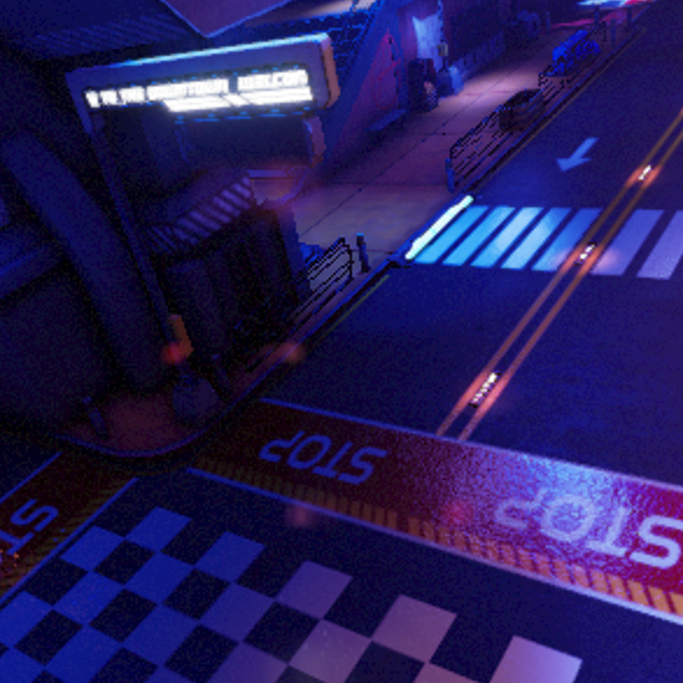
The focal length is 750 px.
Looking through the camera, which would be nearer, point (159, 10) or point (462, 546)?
point (462, 546)

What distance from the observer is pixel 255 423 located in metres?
16.1

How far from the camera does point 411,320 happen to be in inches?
734

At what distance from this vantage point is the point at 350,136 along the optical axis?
30191 millimetres

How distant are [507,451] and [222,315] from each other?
25.0 ft

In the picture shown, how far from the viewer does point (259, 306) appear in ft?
58.0

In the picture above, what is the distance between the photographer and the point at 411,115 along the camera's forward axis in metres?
33.8

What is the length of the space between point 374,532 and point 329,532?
787mm

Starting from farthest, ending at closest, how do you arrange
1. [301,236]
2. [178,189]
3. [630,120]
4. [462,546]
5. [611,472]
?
[630,120] > [301,236] > [178,189] > [611,472] > [462,546]

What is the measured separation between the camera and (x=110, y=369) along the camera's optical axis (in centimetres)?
1815

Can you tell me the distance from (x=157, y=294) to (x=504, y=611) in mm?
8919

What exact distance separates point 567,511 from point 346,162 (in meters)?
20.7

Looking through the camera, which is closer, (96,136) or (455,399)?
(96,136)

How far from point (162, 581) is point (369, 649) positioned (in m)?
4.05

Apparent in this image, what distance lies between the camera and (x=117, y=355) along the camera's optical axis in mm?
17325

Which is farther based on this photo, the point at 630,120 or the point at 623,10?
the point at 623,10

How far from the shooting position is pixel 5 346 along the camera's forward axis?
1601cm

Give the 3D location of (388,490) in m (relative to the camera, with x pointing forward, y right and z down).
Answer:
(13.41, 0.81, 2.77)

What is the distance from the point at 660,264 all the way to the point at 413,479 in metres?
9.08

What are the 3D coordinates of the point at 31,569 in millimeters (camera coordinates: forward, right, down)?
(13314, -5860, 4338)

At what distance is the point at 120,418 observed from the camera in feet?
55.8

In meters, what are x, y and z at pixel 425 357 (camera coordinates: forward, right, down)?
(17.05, 1.84, 0.47)

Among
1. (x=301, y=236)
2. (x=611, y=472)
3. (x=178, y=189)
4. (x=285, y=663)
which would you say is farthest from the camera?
(x=301, y=236)
